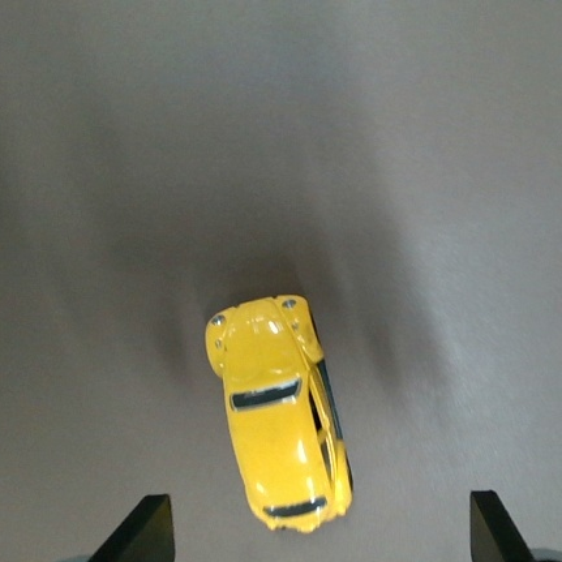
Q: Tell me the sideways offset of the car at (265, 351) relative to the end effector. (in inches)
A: Best guess: 0.9 inches left.
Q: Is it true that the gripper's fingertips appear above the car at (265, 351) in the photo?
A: No.
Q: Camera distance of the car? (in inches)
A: Estimated at 7.3 inches.
